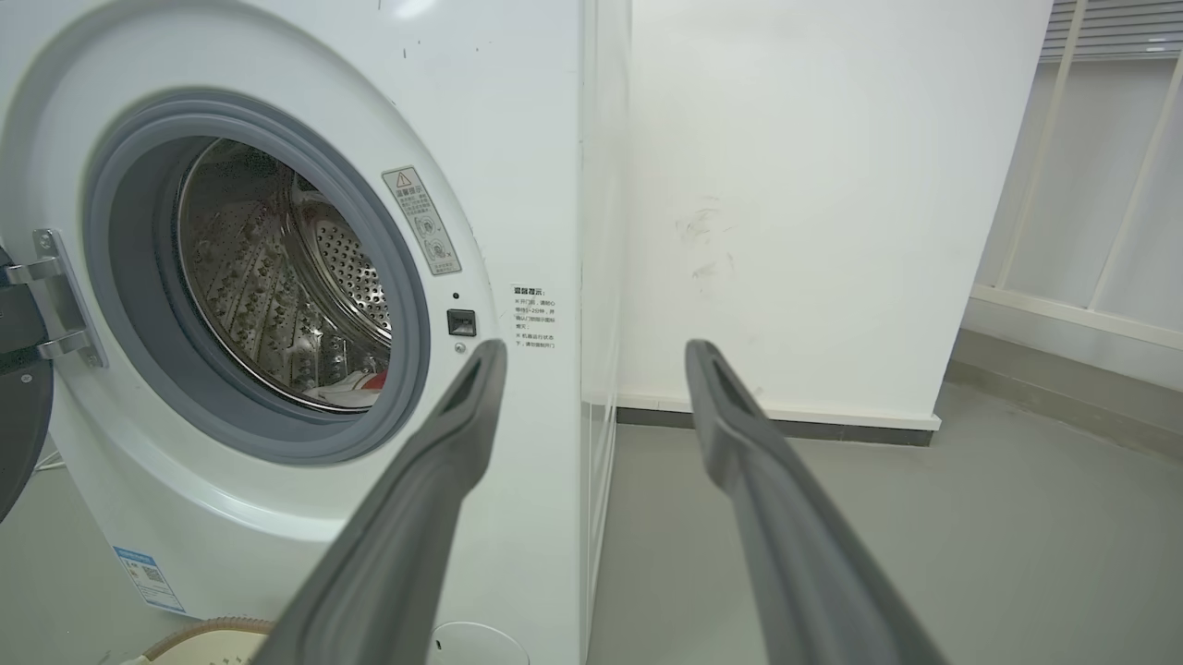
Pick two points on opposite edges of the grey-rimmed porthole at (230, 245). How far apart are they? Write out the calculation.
True size ≈ 33.5 cm
Edges: (136, 111), (373, 447)
Size in the image = sqrt((373 - 136)^2 + (447 - 111)^2) = 411 px
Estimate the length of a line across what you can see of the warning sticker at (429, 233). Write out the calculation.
True size ≈ 8.3 cm
Edges: (397, 170), (450, 273)
Size in the image = sqrt((450 - 397)^2 + (273 - 170)^2) = 116 px
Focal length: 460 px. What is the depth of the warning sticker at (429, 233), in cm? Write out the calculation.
Depth = focal length * true size / size in the image = 460 * 8.3 / 116 = 32.9 cm
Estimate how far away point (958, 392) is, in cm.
119.7
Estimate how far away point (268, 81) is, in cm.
31.6
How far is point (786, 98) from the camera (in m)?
0.804
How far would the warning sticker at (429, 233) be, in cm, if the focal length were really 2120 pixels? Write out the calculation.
Depth = focal length * true size / size in the image = 2120 * 8.3 / 116 = 151.7 cm
